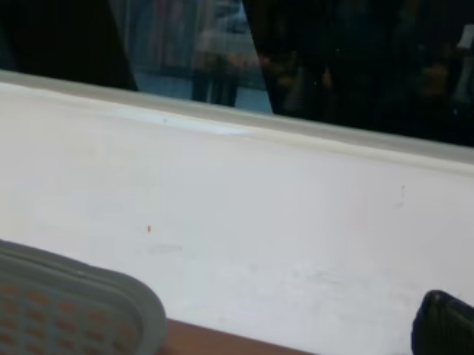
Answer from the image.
need to line the fingers up with the grey basket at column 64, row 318, which way, left or right? Tell me briefly.

Left.

How far ahead, along the approach direction, is the grey basket from the gripper fingers? Roughly is fine. Tell me briefly.

11 in.

